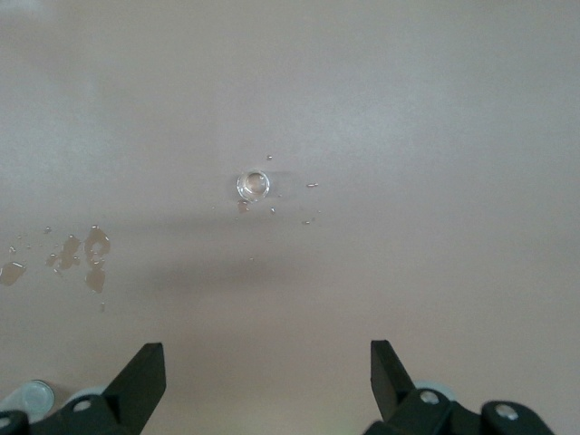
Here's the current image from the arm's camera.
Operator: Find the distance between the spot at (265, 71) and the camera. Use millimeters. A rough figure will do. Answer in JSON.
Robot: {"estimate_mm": 586}
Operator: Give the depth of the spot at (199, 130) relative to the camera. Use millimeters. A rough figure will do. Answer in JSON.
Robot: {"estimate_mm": 600}
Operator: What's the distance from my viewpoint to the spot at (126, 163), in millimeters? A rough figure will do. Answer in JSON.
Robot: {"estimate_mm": 609}
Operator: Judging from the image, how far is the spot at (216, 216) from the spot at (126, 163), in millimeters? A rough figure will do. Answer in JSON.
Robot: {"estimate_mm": 180}
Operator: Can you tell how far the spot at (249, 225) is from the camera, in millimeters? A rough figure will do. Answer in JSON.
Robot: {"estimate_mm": 624}
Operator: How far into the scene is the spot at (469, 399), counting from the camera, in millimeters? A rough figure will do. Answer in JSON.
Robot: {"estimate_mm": 669}
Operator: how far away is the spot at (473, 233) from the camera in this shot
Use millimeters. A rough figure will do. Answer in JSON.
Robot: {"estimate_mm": 621}
